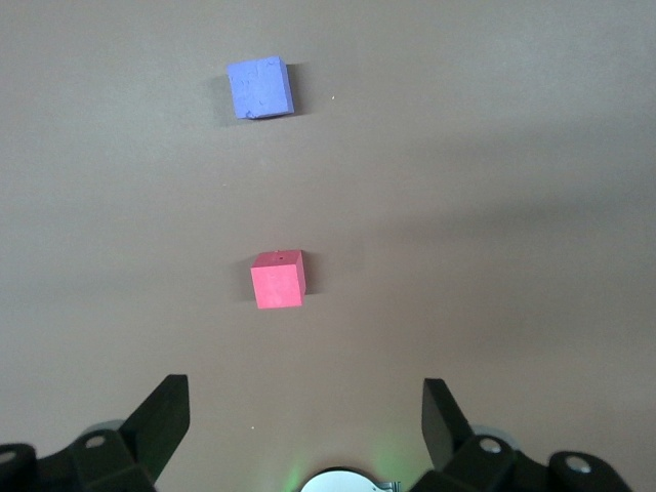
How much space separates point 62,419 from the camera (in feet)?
2.19

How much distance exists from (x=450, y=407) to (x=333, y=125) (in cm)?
44.0

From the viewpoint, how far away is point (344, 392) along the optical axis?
2.080ft

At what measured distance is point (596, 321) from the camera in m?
0.58

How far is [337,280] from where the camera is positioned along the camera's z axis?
576 mm

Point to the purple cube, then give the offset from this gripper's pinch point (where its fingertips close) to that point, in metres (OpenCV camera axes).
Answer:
[259,86], offset (-0.070, -0.246, 0.280)

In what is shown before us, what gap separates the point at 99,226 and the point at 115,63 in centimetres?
21.9

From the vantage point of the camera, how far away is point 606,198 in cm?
52.8

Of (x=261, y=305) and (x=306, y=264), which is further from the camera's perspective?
(x=306, y=264)

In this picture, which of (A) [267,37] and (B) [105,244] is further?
(B) [105,244]

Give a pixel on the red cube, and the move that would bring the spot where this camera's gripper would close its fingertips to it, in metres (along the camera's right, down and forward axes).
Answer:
[279, 281], offset (-0.057, -0.022, 0.354)

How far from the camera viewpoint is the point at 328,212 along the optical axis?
54.6 cm

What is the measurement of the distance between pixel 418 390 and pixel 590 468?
0.57m

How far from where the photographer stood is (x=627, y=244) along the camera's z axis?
0.55 m

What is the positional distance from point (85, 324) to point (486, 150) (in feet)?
2.10

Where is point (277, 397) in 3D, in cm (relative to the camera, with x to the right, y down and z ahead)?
(-8.7, 23.7, 64.1)

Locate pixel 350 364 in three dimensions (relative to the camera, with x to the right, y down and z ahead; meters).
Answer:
(0.029, 0.177, 0.618)

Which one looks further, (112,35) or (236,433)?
(236,433)

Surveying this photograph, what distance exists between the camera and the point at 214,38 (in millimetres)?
483
